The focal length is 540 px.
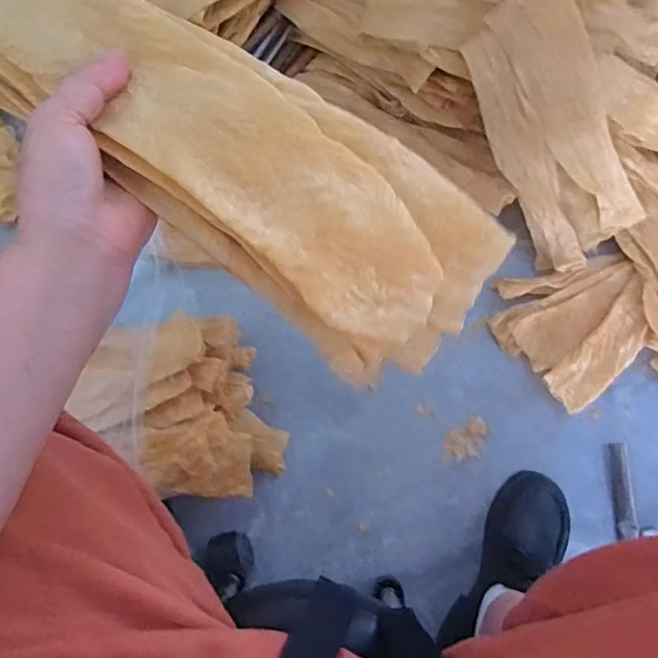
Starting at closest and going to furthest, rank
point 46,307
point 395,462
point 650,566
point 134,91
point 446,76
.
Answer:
point 46,307 → point 134,91 → point 650,566 → point 446,76 → point 395,462

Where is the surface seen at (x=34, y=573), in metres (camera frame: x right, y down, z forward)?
(-0.170, 0.140, 0.318)

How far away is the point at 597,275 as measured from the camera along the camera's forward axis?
2.428 ft

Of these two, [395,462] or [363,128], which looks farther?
[395,462]

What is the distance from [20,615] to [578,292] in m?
0.695

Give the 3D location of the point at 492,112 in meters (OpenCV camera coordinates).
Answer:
(0.186, -0.247, 0.604)

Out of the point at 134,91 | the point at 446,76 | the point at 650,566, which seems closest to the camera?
the point at 134,91

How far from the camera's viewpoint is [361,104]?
72.6 centimetres

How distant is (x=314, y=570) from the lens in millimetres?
693

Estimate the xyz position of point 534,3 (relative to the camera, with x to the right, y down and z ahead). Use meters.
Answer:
(0.209, -0.330, 0.533)

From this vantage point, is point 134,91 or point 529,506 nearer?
point 134,91

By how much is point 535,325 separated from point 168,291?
0.505 m

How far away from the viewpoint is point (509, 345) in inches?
28.88

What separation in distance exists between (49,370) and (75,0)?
0.208m

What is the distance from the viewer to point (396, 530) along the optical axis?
702mm

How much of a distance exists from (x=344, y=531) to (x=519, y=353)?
32.9 centimetres

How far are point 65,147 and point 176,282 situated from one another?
493mm

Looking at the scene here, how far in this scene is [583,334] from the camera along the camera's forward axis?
71.5cm

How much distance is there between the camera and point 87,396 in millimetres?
647

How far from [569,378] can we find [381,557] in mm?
332

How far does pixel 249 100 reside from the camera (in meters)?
0.290

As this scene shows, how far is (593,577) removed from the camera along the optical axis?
15.25 inches

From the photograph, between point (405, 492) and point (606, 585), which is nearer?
point (606, 585)
